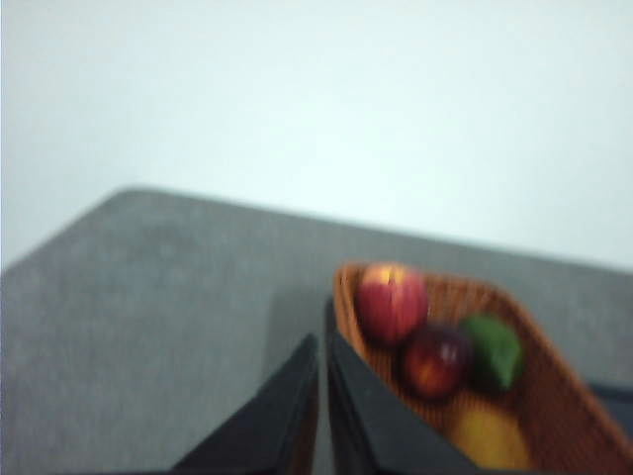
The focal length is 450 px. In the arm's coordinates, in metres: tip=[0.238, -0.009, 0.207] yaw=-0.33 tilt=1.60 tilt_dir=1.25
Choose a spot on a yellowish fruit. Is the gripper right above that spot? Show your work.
Yellowish fruit: pixel (485, 434)
Spot straight below the gripper: below the picture
Error right in the picture ≈ 0.126 m
Error up in the picture ≈ 0.130 m
Picture right, in the arm's axes = (cos(yaw), sin(yaw)) = (cos(-0.33), sin(-0.33)) = (0.946, -0.324)
Picture up, in the arm's axes = (-sin(yaw), cos(yaw)) = (0.324, 0.946)
Move = error right × picture right + error up × picture up = 0.126 × (0.946, -0.324) + 0.130 × (0.324, 0.946) = (0.161, 0.082) m
New position = tip + move = (0.238, -0.009) + (0.161, 0.082) = (0.399, 0.073) m
Distance to move = √(0.161² + 0.082²) = 0.181 m
Lined up (within 0.02 m)? 0.181 ≥ 0.02, so no
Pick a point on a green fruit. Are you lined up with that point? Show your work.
Green fruit: pixel (496, 351)
Spot straight below the gripper: below the picture
Error right in the picture ≈ 0.168 m
Error up in the picture ≈ 0.230 m
Picture right, in the arm's axes = (cos(yaw), sin(yaw)) = (cos(-0.33), sin(-0.33)) = (0.946, -0.324)
Picture up, in the arm's axes = (-sin(yaw), cos(yaw)) = (0.324, 0.946)
Move = error right × picture right + error up × picture up = 0.168 × (0.946, -0.324) + 0.230 × (0.324, 0.946) = (0.233, 0.163) m
New position = tip + move = (0.238, -0.009) + (0.233, 0.163) = (0.471, 0.154) m
Distance to move = √(0.233² + 0.163²) = 0.284 m
Lined up (within 0.02 m)? 0.284 ≥ 0.02, so no
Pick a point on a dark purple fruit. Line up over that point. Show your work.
Dark purple fruit: pixel (434, 361)
Spot straight below the gripper: below the picture
Error right in the picture ≈ 0.109 m
Error up in the picture ≈ 0.203 m
Picture right, in the arm's axes = (cos(yaw), sin(yaw)) = (cos(-0.33), sin(-0.33)) = (0.946, -0.324)
Picture up, in the arm's axes = (-sin(yaw), cos(yaw)) = (0.324, 0.946)
Move = error right × picture right + error up × picture up = 0.109 × (0.946, -0.324) + 0.203 × (0.324, 0.946) = (0.169, 0.157) m
New position = tip + move = (0.238, -0.009) + (0.169, 0.157) = (0.407, 0.148) m
Distance to move = √(0.169² + 0.157²) = 0.231 m
Already lined up (within 0.02 m)? 0.231 ≥ 0.02, so no
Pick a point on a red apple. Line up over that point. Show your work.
Red apple: pixel (392, 303)
Spot straight below the gripper: below the picture
Error right in the picture ≈ 0.078 m
Error up in the picture ≈ 0.261 m
Picture right, in the arm's axes = (cos(yaw), sin(yaw)) = (cos(-0.33), sin(-0.33)) = (0.946, -0.324)
Picture up, in the arm's axes = (-sin(yaw), cos(yaw)) = (0.324, 0.946)
Move = error right × picture right + error up × picture up = 0.078 × (0.946, -0.324) + 0.261 × (0.324, 0.946) = (0.158, 0.222) m
New position = tip + move = (0.238, -0.009) + (0.158, 0.222) = (0.396, 0.213) m
Distance to move = √(0.158² + 0.222²) = 0.272 m
Already lined up (within 0.02 m)? 0.272 ≥ 0.02, so no
